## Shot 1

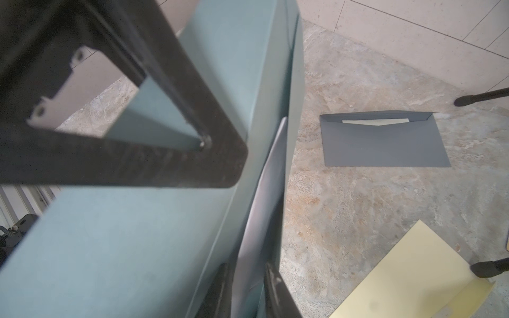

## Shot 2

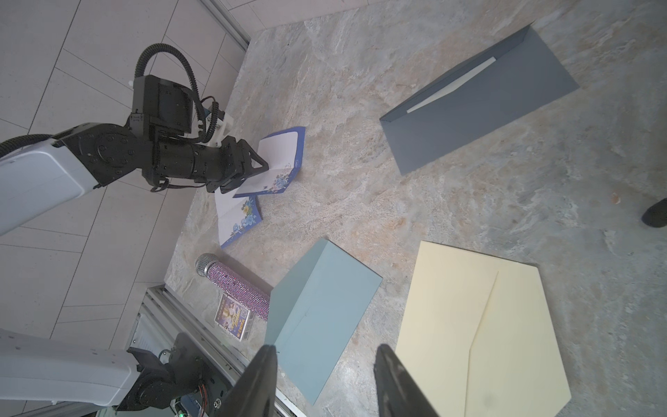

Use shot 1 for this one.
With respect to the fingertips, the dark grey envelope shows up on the right side of the frame.
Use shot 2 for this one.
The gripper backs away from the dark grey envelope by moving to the left.
